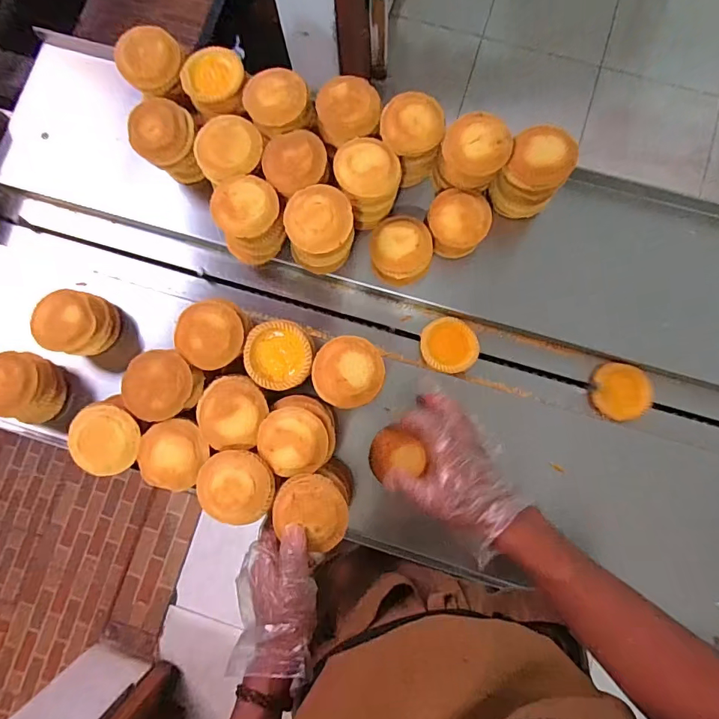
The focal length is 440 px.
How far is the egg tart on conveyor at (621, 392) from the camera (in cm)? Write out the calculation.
Edge pixels: (588, 392), (653, 392)
Actual size ≈ 8.0 cm
Size in pixels = 653 - 588 = 65 px
Depth = focal length · actual size / size in pixels = 440 · 8.0 / 65 = 54.2 cm
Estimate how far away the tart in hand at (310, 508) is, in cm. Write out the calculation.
Edge pixels: (310, 473), (310, 553)
Actual size ≈ 7.8 cm
Size in pixels = 553 - 473 = 80 px
Depth = focal length · actual size / size in pixels = 440 · 7.8 / 80 = 42.9 cm
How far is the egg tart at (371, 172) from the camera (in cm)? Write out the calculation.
Edge pixels: (332, 168), (401, 168)
Actual size ≈ 7.5 cm
Size in pixels = 401 - 332 = 69 px
Depth = focal length · actual size / size in pixels = 440 · 7.5 / 69 = 47.8 cm
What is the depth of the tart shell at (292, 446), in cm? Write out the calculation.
Edge pixels: (256, 442), (329, 442)
Actual size ≈ 7.4 cm
Size in pixels = 329 - 256 = 73 px
Depth = focal length · actual size / size in pixels = 440 · 7.4 / 73 = 44.6 cm
